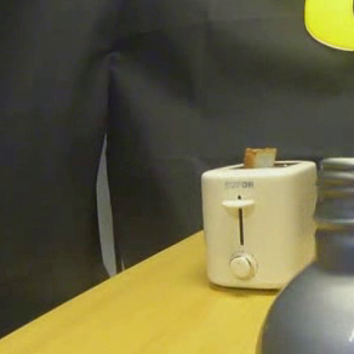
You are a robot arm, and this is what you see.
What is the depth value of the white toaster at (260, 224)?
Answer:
44.6 centimetres
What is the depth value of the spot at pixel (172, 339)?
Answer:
35.1 centimetres
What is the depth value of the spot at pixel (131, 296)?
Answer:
48.3 centimetres
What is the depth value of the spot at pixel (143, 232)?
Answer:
93.1 centimetres
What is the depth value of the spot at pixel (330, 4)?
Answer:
73.5 centimetres
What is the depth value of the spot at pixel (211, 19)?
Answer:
84.2 centimetres
